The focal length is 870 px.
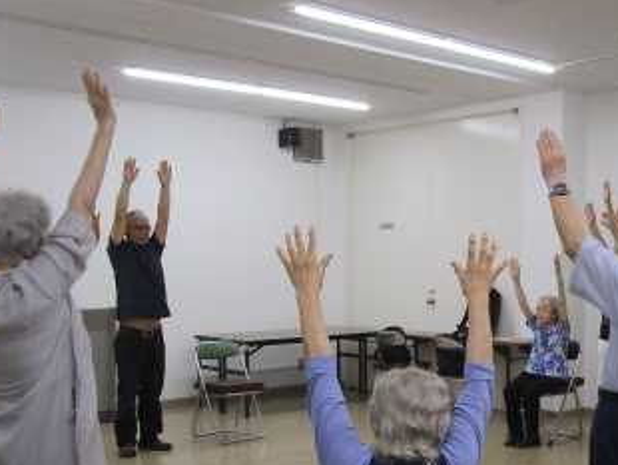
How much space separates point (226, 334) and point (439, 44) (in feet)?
12.8

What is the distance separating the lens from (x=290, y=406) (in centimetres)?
896

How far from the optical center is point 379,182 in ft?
32.9

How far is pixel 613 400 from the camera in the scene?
2596 mm

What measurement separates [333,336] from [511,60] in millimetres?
3419

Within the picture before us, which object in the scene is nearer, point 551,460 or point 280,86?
point 551,460

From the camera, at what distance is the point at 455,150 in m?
9.12

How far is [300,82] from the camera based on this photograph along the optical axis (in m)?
8.10

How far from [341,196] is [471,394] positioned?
8.41 meters

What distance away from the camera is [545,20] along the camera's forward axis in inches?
228

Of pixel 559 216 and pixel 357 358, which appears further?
pixel 357 358

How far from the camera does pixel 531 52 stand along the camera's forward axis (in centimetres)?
673

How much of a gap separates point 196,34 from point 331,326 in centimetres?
463

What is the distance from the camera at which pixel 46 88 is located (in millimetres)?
8484

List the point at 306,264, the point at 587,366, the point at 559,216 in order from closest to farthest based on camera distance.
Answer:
1. the point at 306,264
2. the point at 559,216
3. the point at 587,366

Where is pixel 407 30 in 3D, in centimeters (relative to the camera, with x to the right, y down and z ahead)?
(70, -140, 618)

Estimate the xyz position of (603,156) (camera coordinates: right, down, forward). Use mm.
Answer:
(2769, -723, 8032)

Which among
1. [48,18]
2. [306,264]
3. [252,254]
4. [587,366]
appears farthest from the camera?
[252,254]

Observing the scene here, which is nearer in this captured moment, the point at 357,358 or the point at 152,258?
the point at 152,258

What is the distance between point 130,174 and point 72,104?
3342 millimetres

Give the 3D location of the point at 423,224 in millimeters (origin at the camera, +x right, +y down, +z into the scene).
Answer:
(1251, -87, 9453)

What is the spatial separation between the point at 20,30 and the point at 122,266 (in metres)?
1.78

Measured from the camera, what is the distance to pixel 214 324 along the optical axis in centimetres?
939
